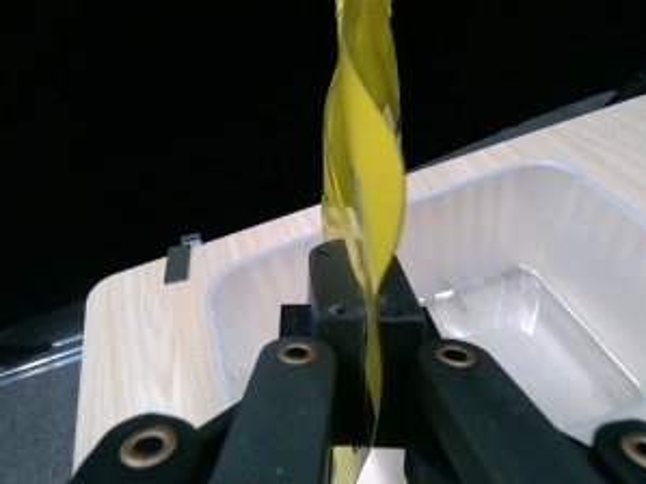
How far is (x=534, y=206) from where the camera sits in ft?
1.049

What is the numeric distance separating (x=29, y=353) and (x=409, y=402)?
53.85 inches

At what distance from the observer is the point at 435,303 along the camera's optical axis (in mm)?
348

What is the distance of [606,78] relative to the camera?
1158mm

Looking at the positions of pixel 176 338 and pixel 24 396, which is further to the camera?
pixel 24 396

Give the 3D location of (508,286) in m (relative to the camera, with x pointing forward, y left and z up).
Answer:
(0.348, -0.135, -0.032)

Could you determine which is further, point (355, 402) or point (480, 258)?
point (480, 258)

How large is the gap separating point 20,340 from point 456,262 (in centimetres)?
118.3

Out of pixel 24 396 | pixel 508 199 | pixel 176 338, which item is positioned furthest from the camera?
pixel 24 396

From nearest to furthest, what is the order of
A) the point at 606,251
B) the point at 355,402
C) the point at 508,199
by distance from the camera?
1. the point at 355,402
2. the point at 606,251
3. the point at 508,199

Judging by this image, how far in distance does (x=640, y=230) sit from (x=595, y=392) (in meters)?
0.100

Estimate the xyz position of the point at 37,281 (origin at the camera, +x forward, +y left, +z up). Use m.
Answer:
(0.970, 0.609, -0.085)

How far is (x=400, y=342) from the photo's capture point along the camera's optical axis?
0.075 meters

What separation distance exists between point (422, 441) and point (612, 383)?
0.896 feet

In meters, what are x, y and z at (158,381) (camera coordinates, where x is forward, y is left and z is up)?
(0.341, 0.122, -0.103)

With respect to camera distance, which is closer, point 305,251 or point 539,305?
point 305,251

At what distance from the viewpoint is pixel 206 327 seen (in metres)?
0.369

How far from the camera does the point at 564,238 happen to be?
0.315 m

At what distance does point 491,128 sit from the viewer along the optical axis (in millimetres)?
1133

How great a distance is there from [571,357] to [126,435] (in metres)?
0.311

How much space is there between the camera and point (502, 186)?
0.313 metres

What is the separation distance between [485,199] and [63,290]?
977 mm

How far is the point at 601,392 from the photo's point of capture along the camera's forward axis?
0.285 meters
